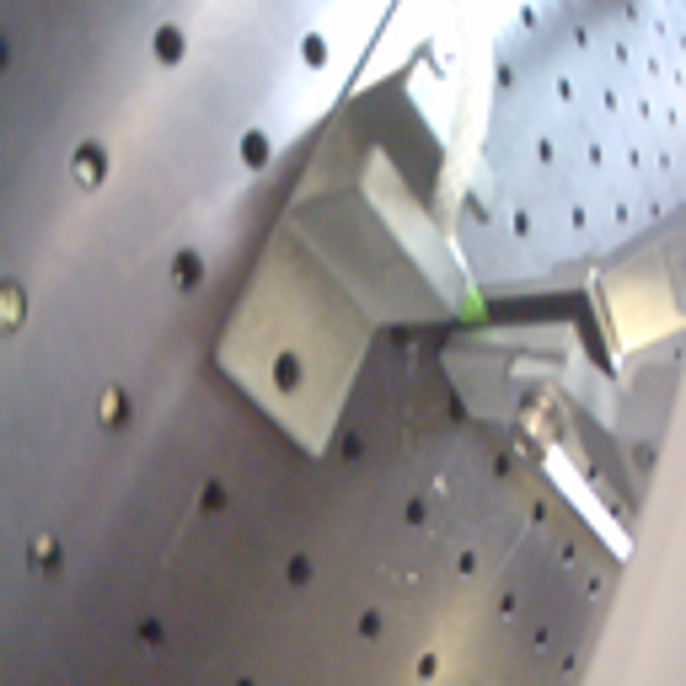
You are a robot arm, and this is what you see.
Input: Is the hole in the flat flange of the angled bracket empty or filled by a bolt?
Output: Empty
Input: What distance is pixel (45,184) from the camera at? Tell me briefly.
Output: 87 mm.
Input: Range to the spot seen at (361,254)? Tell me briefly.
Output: Somewhere near 107 mm.
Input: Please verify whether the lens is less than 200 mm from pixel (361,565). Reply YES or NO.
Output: YES
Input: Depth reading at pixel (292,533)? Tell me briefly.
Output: Looks like 117 mm.
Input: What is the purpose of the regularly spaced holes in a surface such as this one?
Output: Fastening parts or fixtures in place
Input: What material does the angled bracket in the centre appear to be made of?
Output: Metal
